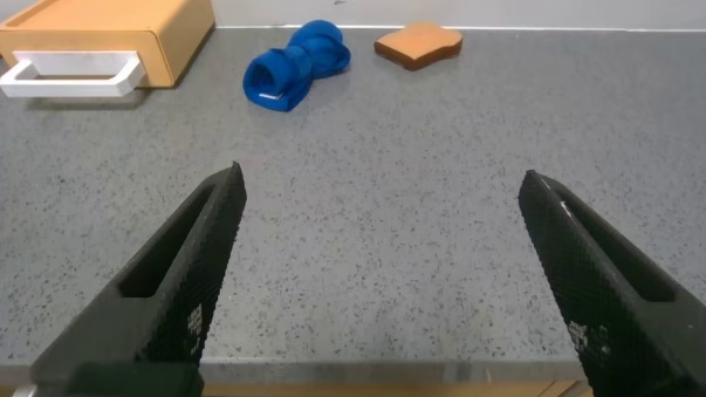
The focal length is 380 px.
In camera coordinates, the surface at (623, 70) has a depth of 21 inches.
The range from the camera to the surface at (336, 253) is 12 inches.
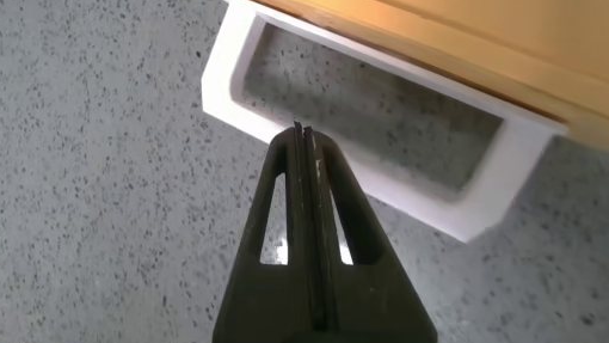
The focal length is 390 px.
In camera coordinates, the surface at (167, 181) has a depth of 10 inches.
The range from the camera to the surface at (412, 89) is 8 inches.
